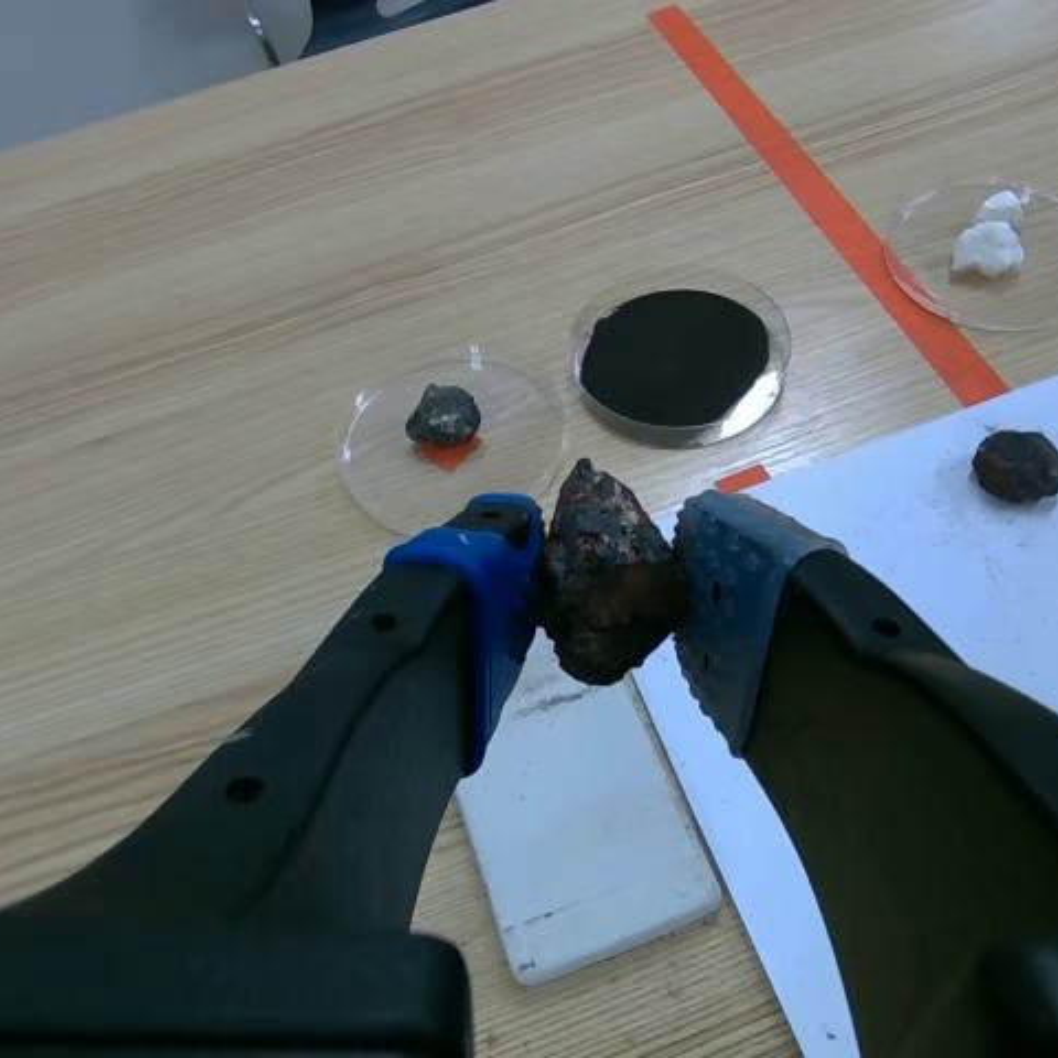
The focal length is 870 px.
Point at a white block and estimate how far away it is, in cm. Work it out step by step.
Location: (583, 816)
Endpoints: (469, 841), (664, 765)
Size in the image = √((664 − 469)² + (841 − 765)²) = 209 px
True size ≈ 6.2 cm
Distance from the camera = focal length × true size ÷ size in the image = 870 × 6.2 ÷ 209 = 25.8 cm
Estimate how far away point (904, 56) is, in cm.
45.1
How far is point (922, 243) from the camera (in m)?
0.378
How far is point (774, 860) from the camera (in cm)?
25.3
